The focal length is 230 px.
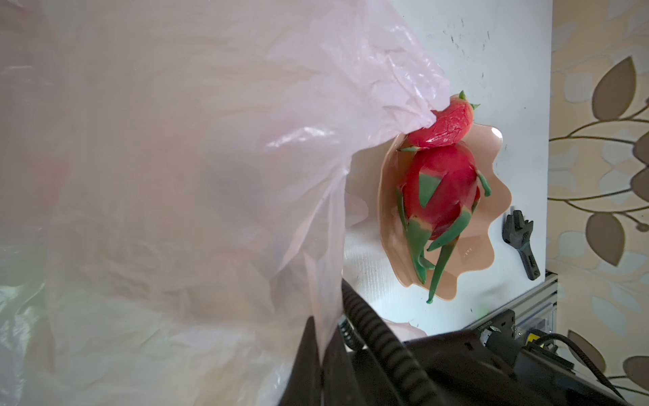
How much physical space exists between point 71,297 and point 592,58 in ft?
3.007

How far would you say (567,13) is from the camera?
503 millimetres

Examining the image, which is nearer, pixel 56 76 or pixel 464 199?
pixel 56 76

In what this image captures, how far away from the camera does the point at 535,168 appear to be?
0.499 metres

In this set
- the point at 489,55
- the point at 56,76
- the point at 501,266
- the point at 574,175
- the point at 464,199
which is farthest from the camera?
the point at 574,175

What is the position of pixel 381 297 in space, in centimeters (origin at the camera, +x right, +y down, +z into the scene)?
(8.7, 13.5, 34.4)

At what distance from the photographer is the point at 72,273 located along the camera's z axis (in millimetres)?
192

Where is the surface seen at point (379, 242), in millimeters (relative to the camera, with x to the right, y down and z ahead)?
(81, 54, 334)

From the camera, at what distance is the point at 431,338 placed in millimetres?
141

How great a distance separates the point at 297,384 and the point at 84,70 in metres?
0.279

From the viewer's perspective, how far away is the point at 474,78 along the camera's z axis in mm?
393

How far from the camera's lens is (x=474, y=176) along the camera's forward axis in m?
0.261

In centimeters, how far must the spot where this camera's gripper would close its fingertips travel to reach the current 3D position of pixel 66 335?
24.4

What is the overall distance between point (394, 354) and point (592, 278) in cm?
77.3

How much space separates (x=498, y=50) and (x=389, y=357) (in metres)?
0.551

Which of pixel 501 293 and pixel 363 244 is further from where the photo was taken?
pixel 501 293

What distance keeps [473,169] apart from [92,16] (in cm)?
38.8

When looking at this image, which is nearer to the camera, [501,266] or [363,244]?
[363,244]

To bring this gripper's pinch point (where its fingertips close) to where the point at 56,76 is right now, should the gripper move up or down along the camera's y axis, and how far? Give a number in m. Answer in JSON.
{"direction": "up", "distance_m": 0.147}

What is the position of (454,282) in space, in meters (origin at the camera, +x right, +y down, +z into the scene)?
(0.187, 0.106, 0.323)

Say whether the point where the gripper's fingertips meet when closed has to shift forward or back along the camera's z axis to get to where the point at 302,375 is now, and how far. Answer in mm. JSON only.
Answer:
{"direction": "back", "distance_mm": 30}

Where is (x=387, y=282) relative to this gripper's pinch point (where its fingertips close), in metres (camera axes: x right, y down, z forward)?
(0.098, 0.063, 0.251)

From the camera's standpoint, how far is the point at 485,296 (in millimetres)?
454

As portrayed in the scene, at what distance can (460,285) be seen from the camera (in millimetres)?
419

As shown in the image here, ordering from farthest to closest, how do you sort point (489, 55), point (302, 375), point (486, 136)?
point (489, 55) > point (486, 136) > point (302, 375)

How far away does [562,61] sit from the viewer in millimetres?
519

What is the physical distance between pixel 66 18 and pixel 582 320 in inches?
39.88
